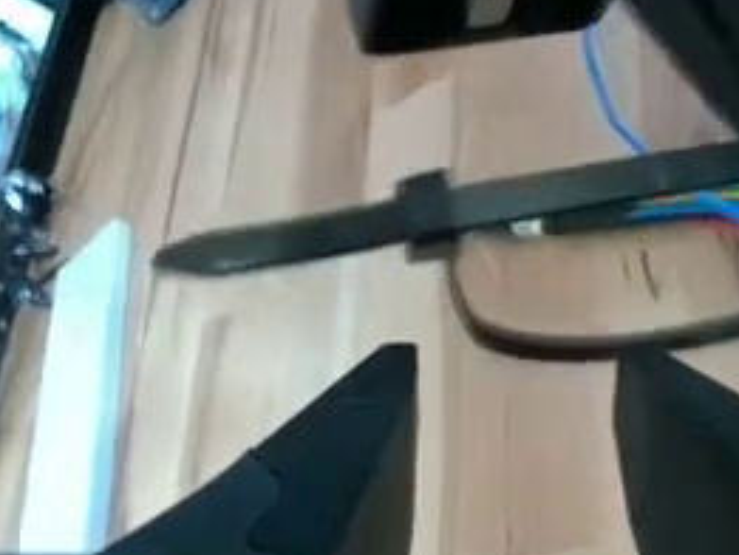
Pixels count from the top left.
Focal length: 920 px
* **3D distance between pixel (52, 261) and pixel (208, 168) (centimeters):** 12.3
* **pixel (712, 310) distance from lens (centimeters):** 20.7
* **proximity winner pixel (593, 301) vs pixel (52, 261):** pixel (593, 301)
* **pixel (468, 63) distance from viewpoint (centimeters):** 30.7
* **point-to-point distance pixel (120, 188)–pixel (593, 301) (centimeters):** 30.9
